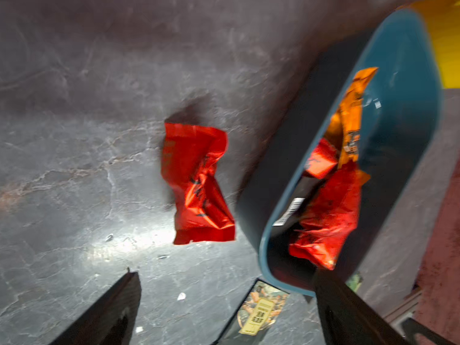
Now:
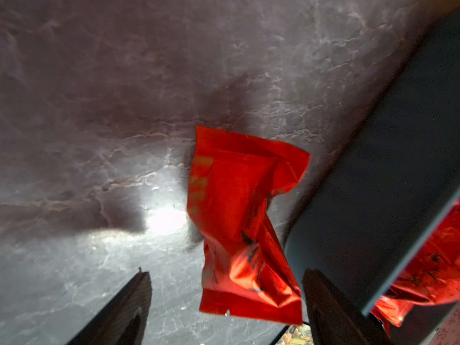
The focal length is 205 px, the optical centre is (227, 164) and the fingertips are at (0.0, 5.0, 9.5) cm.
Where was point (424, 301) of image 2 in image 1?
[321, 228]
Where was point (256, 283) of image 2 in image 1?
[201, 210]
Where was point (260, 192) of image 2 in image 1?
[201, 156]
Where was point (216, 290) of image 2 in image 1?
[183, 228]
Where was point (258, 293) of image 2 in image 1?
[203, 217]
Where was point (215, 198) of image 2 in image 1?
[176, 163]
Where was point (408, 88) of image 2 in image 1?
[303, 95]
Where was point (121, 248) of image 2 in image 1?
[120, 204]
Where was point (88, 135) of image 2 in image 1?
[101, 129]
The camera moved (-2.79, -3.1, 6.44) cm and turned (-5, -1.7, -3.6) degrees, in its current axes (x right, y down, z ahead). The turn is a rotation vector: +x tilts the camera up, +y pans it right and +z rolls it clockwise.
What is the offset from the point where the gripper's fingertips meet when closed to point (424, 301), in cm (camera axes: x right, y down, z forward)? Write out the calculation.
Match in image 1: (321, 228)
Lens distortion: small
With the camera's turn undone = (321, 228) rotated by (5, 1.7, 3.6) degrees = (322, 215)
Disparity in x = 322 − 424 = -102 px
Pixels from centre = 322 − 227 = 95 px
Depth = (focal length × move right − pixels from centre × move ahead) ÷ disparity = (205 × (-2.79) − 95 × 6.44) ÷ (-102) = (-571.95 − 611.8) ÷ (-102) = -1183.75 ÷ (-102) = 11.6 cm
Right of the camera ≈ 11.2 cm
Down from the camera ≈ 7.3 cm
From the fingertips = (right, down, depth) − fingertips = (11.2, 7.3, 11.6) − (0.0, 5.0, 9.5) = (11.2, 2.3, 2.1) cm
Between the fingers? no
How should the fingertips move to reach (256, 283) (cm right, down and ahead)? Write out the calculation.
Match in image 1: (201, 210)
Lens distortion: small
With the camera's turn undone = (201, 210) rotated by (5, 1.7, 3.6) degrees = (205, 190)
Disparity in y = 190 − 283 = -93 px
Pixels from centre = 190 − 164 = 26 px
Depth = (focal length × move down − pixels from centre × move ahead) ÷ disparity = (205 × (-3.1) − 26 × 6.44) ÷ (-93) = (-635.5 − 167.44) ÷ (-93) = -802.94 ÷ (-93) = 8.6 cm
Right of the camera ≈ 1.2 cm
Down from the camera ≈ 4.7 cm
From the fingertips = (right, down, depth) − fingertips = (1.2, 4.7, 8.6) − (0.0, 5.0, 9.5) = (1.2, -0.3, -0.9) cm
Between the fingers? yes
